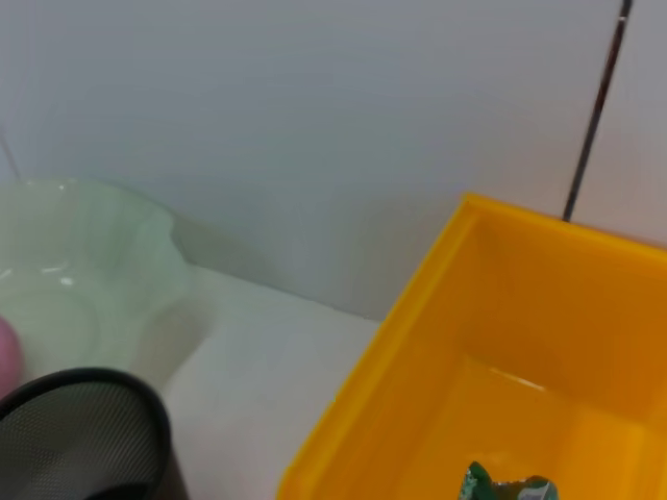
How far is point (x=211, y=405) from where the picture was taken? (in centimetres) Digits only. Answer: 37.7
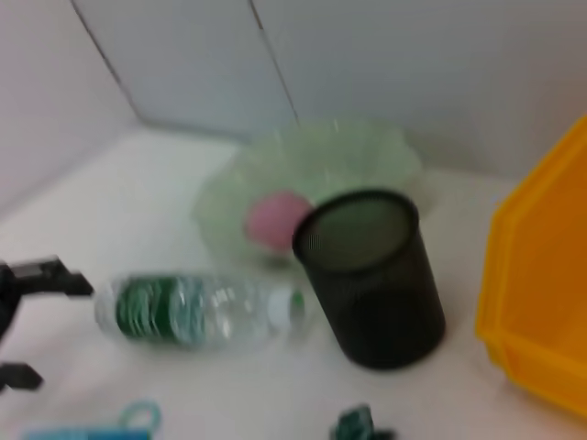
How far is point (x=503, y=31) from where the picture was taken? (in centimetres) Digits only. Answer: 41.2
